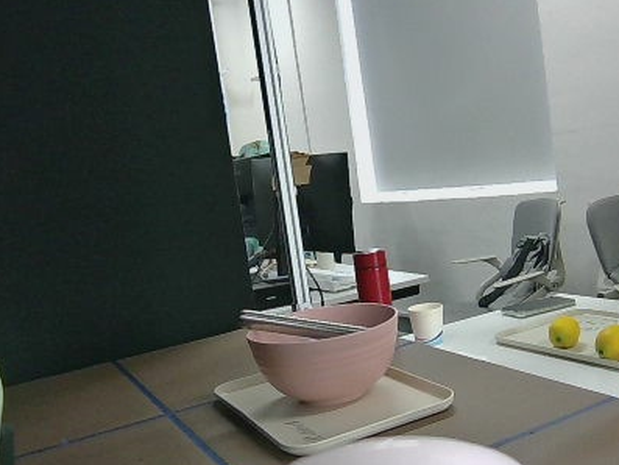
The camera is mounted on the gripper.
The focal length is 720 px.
Q1. Could you estimate how far the spot at pixel (220, 314) is from the camera?
A1. Approx. 5.0 ft

Q2. depth from camera for the spot at pixel (267, 322)
A2. Approx. 3.1 ft

Q3. Which of these is closer to the viewer: the spot at pixel (558, 420) or the spot at pixel (99, 80)?
A3. The spot at pixel (558, 420)

Q4. Is the spot at pixel (460, 362) more remote from the camera than the spot at pixel (170, 214)? Reply YES or NO.
A4. NO

